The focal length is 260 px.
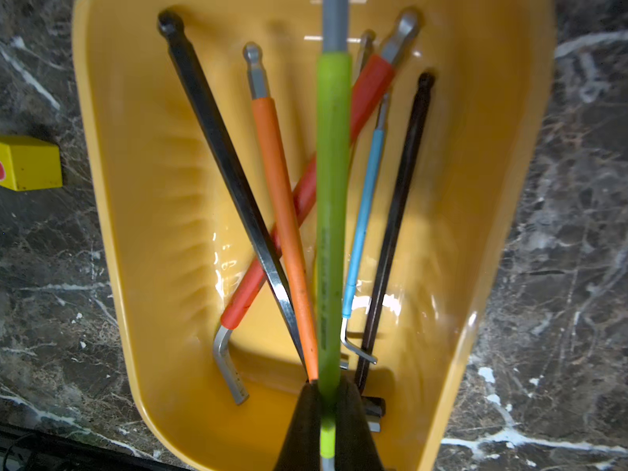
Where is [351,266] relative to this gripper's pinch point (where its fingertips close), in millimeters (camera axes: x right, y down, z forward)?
(20, -33, 73)

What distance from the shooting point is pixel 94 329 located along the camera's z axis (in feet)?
0.848

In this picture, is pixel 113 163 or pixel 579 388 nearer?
pixel 113 163

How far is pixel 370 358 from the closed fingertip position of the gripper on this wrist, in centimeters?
9.5

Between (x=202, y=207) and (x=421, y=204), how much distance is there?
0.137 m

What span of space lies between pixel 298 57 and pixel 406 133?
0.229 ft

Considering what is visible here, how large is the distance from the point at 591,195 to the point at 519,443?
0.165 m

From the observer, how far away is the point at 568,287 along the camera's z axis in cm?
14.7

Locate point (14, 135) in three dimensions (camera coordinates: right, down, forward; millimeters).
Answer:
(-233, -73, 217)

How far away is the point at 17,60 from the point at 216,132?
0.633 ft

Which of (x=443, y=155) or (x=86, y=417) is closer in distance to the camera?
(x=443, y=155)

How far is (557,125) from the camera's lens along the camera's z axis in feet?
0.425

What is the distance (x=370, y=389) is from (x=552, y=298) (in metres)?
0.128

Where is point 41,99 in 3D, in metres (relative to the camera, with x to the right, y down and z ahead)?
(-0.196, -0.092, 0.200)

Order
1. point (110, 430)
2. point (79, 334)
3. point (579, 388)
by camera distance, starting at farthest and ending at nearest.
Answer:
1. point (110, 430)
2. point (79, 334)
3. point (579, 388)

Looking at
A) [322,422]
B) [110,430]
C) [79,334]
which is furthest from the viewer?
[110,430]

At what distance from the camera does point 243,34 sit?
14.3 cm

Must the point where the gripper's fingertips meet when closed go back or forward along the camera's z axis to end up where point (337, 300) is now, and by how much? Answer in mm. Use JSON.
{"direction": "back", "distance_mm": 25}

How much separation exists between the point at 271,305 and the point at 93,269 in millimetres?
166

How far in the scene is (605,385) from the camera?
15.5cm

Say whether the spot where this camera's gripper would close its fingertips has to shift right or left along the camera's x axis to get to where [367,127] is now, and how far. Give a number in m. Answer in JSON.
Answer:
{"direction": "right", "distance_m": 0.025}

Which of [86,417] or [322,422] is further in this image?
[86,417]

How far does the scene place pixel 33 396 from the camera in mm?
311

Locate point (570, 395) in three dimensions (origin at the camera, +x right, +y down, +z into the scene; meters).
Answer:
(0.166, 0.097, 0.162)

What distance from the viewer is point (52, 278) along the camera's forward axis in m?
0.252

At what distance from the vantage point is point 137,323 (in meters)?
0.141

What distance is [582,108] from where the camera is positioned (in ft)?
0.411
